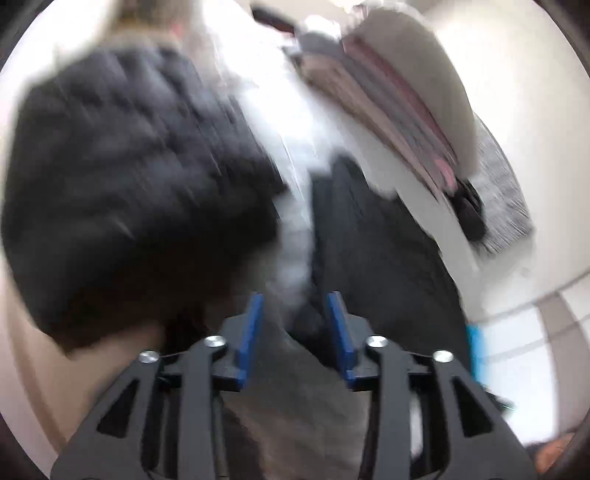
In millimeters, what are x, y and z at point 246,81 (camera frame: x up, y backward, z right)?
(328, -372, -95)

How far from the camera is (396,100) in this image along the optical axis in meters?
0.653

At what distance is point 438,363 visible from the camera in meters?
0.058

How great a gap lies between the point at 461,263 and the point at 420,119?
2.330 ft

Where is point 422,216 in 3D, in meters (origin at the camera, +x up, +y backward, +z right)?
(0.088, -0.694, 0.447)

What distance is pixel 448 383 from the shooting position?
48 millimetres

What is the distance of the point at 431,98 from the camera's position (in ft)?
1.957

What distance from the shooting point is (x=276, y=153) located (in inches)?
12.59

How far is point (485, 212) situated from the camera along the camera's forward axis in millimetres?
1513

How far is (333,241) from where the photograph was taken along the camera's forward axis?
11.68 inches

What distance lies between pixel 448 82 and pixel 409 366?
915 millimetres

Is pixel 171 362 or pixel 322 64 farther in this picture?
pixel 322 64

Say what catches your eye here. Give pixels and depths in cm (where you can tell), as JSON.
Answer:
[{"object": "dark puffy jacket", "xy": [136, 199]}, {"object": "bed", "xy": [291, 148], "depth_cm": 33.9}]

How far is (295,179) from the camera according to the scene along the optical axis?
317 millimetres

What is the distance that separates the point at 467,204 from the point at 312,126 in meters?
1.401

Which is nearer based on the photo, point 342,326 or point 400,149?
point 342,326

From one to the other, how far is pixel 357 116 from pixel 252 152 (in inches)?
25.66

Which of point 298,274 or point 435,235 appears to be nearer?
point 298,274
